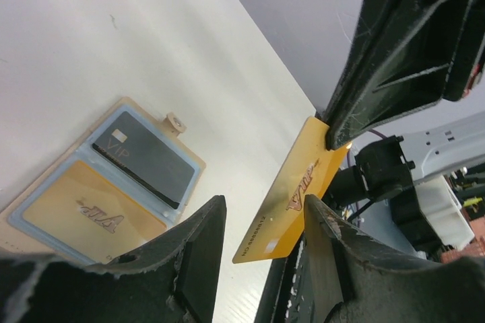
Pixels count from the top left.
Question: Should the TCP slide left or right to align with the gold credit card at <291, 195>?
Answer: Right

